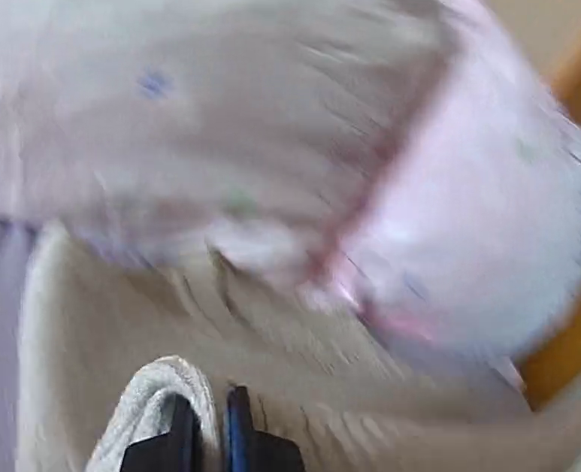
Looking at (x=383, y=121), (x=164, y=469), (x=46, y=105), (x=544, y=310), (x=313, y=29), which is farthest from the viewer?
(x=544, y=310)

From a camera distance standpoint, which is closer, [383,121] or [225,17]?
[225,17]

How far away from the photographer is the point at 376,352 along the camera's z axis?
0.443m

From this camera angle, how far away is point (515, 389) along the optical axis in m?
0.679

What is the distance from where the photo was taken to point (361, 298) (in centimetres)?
49.1

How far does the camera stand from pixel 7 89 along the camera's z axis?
0.240 metres

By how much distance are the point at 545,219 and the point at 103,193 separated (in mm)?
473

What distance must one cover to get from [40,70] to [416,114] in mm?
341

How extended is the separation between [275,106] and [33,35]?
174mm

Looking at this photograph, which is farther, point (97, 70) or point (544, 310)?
point (544, 310)

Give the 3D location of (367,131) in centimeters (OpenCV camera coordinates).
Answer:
(6.8, -9.1, 39.2)

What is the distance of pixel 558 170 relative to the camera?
1.572 ft

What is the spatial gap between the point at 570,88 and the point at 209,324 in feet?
1.970

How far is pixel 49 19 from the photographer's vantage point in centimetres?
23.0

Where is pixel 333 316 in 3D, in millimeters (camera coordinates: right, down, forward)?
(41, 74, 433)

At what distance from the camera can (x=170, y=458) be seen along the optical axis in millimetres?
83

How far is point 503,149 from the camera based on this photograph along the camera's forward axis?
0.460 metres

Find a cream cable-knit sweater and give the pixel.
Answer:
[95, 338]
